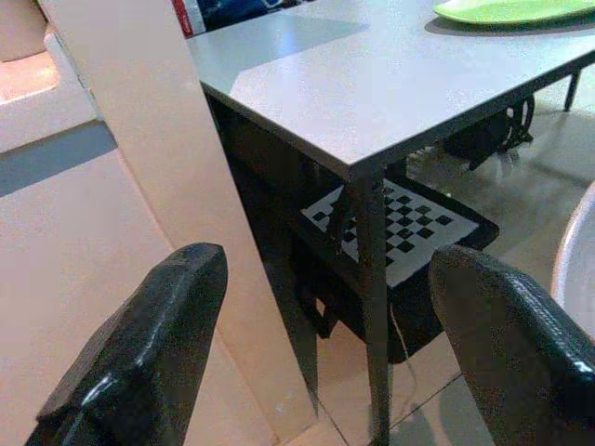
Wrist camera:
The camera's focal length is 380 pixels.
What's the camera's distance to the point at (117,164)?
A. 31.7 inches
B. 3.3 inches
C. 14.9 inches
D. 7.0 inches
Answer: C
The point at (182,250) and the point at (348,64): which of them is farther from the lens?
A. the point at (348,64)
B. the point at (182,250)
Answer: A
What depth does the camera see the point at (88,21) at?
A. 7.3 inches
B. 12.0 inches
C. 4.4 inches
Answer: B
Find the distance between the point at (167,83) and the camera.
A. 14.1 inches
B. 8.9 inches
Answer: A
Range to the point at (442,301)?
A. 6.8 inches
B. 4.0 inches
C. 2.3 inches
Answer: B
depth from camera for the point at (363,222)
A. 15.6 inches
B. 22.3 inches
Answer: A
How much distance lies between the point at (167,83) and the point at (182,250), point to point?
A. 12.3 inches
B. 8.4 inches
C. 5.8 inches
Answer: A
